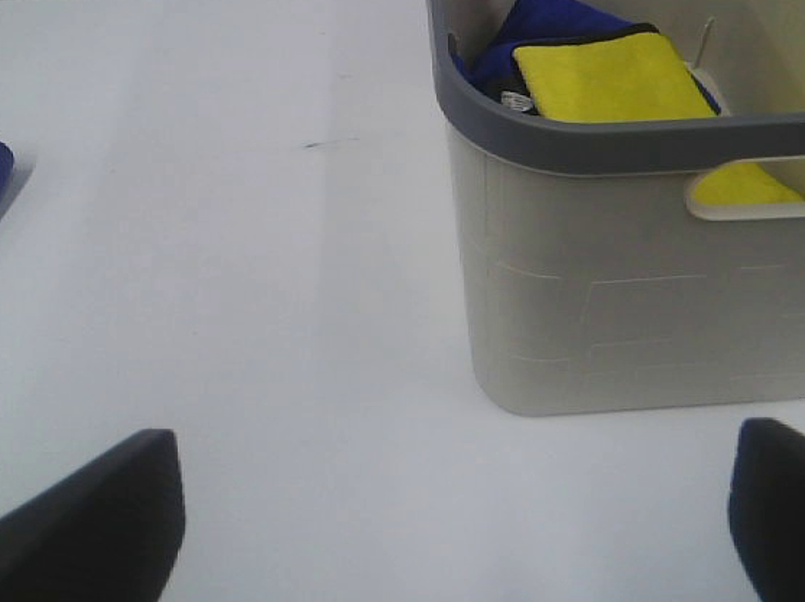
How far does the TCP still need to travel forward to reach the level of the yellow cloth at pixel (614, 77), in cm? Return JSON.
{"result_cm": 39.3}
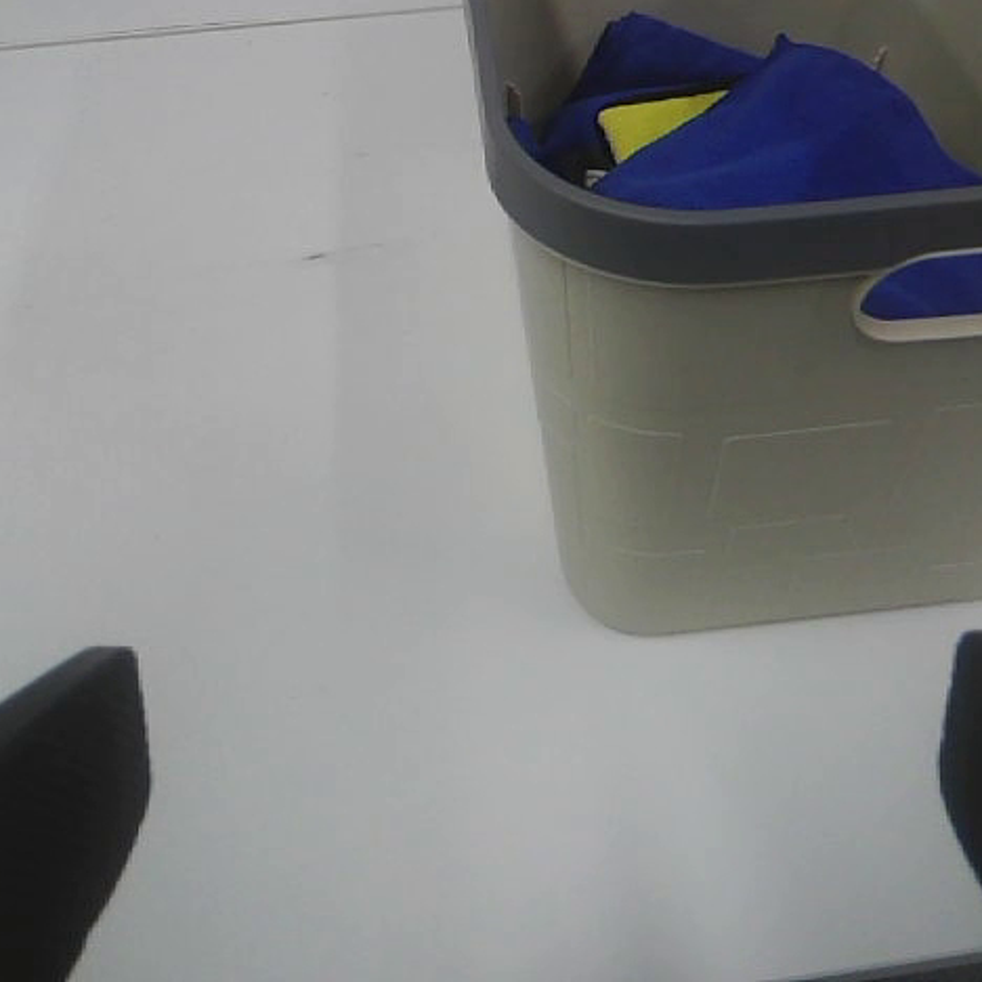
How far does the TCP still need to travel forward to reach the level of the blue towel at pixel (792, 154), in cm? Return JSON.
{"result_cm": 35.1}
